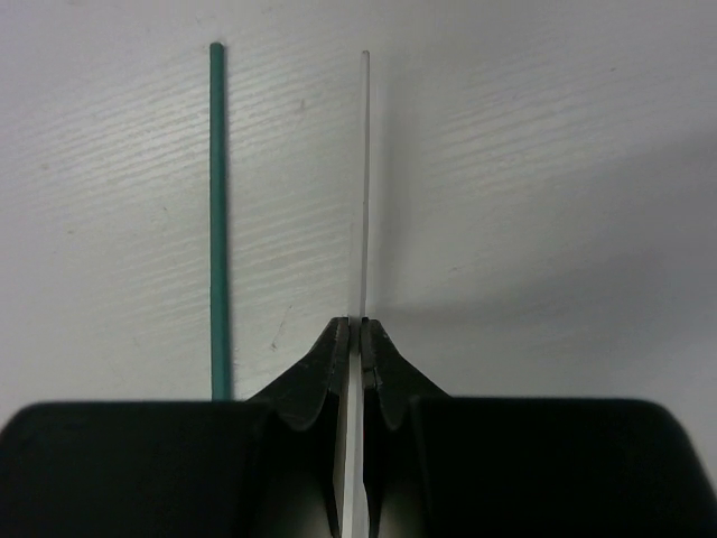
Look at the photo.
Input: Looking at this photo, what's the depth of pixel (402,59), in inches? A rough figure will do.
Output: 6
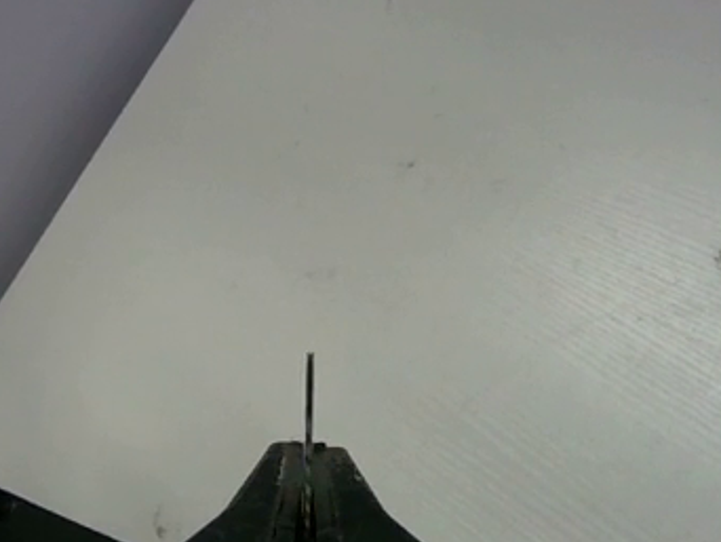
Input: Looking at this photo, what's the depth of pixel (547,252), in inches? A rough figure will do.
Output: 18
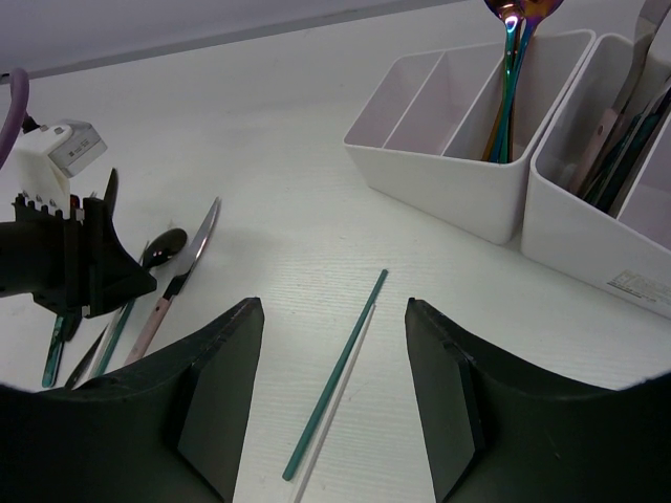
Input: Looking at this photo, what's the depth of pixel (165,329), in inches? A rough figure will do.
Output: 16
